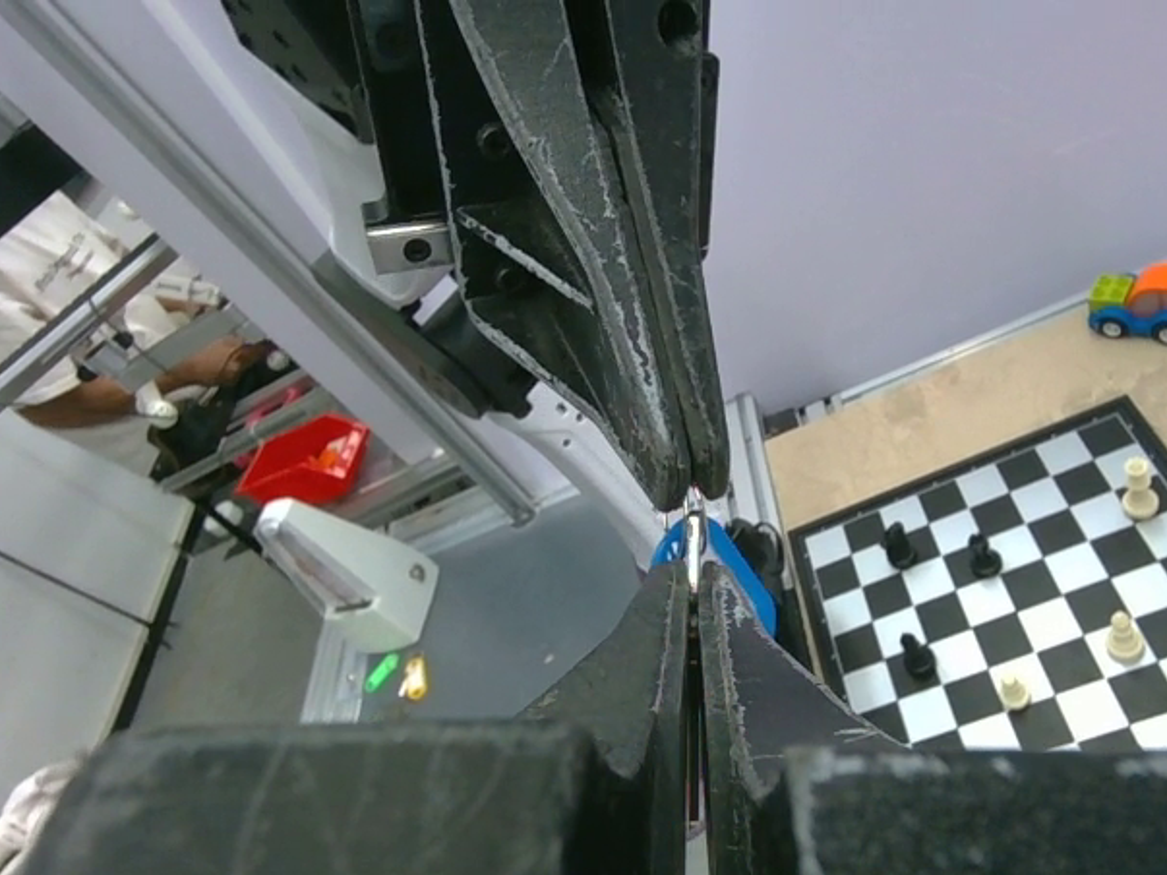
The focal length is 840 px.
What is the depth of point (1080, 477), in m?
0.684
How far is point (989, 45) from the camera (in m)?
0.705
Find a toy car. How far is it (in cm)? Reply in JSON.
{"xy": [1156, 301], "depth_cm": 73.5}
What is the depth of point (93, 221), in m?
1.603
